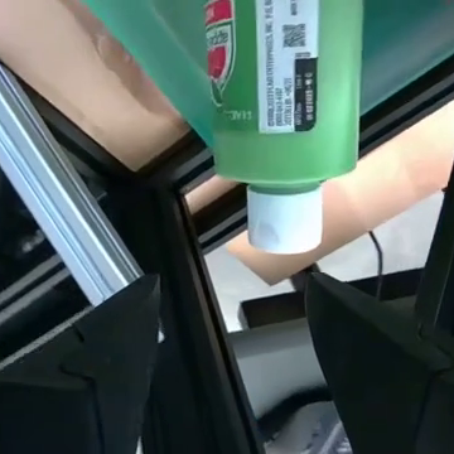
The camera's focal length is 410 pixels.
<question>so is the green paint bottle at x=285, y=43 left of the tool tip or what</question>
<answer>No</answer>
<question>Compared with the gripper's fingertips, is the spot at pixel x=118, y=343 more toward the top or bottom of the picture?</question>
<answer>The spot at pixel x=118, y=343 is nearer the bottom of the picture than the gripper's fingertips.</answer>
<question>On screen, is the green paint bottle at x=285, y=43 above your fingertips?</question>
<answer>Yes.</answer>
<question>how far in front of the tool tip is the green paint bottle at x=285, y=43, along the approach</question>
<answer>That'd be 3.6 centimeters.</answer>
